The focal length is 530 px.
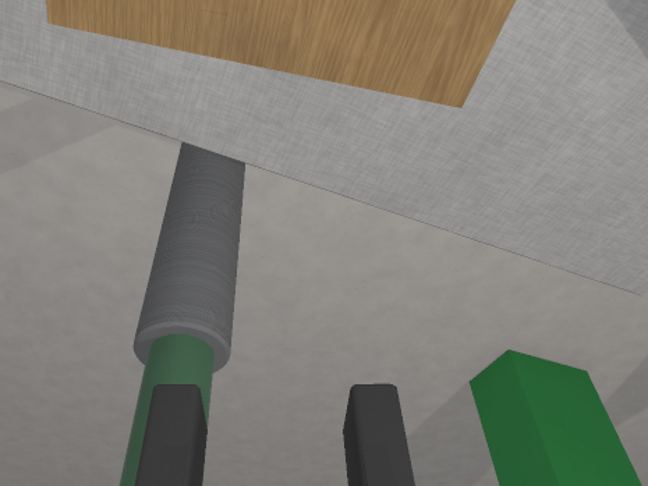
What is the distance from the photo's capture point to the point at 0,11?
287 mm

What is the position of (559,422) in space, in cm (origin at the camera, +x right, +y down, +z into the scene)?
(64.9, 49.8, 154.6)

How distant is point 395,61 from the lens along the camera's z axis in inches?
12.82

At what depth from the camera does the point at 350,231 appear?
51.10 inches

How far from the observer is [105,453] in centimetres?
204.7

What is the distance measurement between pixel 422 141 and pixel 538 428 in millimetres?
1357

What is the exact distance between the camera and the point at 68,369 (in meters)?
1.640

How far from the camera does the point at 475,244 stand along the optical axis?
1.354 metres

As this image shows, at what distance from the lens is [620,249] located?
454 millimetres

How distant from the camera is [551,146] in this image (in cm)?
37.8

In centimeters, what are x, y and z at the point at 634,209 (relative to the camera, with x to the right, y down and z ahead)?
(23.4, -2.6, 42.4)

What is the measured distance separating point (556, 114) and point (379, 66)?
0.125 m

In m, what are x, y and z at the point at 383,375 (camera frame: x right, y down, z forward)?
(0.190, 0.426, 1.748)

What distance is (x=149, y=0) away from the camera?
0.949ft
